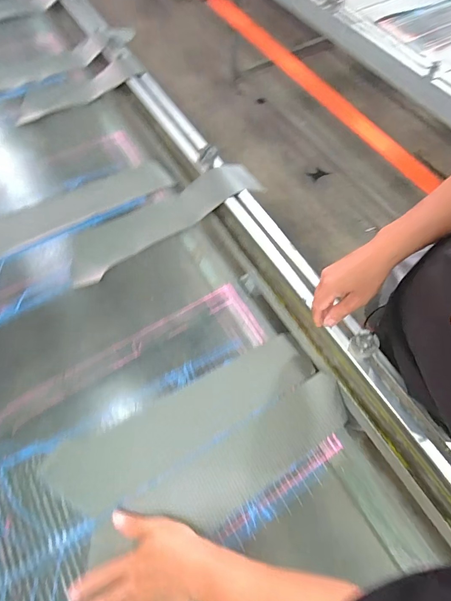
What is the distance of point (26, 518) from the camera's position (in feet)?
1.546

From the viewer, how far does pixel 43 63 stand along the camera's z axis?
93.2 cm

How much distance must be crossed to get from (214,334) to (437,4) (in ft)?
4.986

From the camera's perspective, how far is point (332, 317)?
0.502m

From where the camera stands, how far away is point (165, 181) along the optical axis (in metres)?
0.729

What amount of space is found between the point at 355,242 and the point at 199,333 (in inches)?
53.37

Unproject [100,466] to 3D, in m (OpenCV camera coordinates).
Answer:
(-0.185, 0.245, 0.494)

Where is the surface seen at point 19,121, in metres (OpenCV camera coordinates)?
(-0.526, -0.459, 0.807)

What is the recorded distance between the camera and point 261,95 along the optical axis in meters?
2.289

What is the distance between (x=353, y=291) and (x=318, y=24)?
114.0 cm

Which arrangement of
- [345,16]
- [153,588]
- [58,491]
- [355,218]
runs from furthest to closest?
[355,218], [345,16], [58,491], [153,588]

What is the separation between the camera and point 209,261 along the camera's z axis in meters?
0.644

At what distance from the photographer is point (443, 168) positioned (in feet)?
5.980

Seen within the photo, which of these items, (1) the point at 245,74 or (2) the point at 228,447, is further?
(1) the point at 245,74

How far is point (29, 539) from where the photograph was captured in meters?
0.461

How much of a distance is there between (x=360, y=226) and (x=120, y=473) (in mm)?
1615

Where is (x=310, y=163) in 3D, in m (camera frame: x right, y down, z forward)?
(0.495, -0.803, 1.877)

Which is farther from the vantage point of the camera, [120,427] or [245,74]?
[245,74]

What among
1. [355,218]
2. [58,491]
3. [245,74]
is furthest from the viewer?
[245,74]

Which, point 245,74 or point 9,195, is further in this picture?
point 245,74

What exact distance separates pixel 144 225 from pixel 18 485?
485mm

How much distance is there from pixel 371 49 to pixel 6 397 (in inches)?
52.76

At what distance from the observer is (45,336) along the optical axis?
567mm
